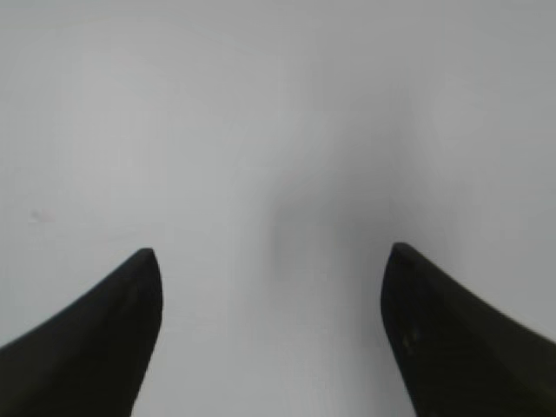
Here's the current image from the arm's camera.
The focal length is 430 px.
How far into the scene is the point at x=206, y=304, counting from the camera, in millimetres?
308 millimetres

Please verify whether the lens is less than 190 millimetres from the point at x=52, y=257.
no

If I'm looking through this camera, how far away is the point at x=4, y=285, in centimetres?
29.1 centimetres

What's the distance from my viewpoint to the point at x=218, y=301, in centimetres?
30.9 centimetres

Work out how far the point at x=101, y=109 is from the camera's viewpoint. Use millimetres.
280 millimetres

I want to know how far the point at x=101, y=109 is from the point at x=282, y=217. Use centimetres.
14.1 centimetres

